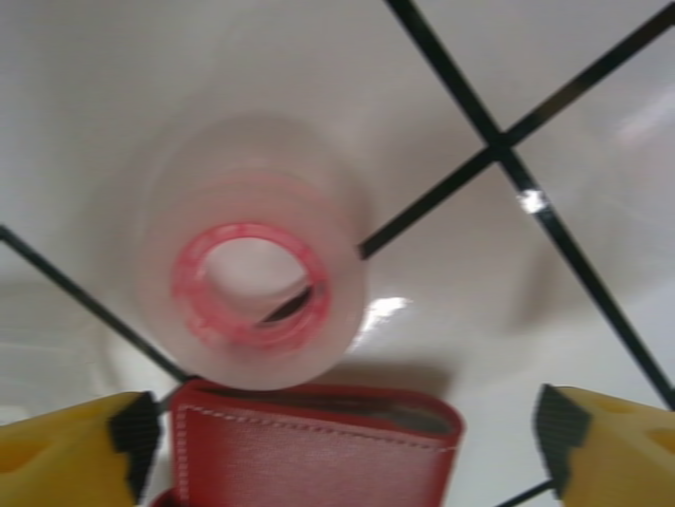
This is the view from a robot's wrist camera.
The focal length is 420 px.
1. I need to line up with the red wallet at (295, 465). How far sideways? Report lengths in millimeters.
Left: 13 millimetres
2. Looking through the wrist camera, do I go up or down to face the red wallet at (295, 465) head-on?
Down
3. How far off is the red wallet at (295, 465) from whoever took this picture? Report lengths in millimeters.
Around 108 millimetres
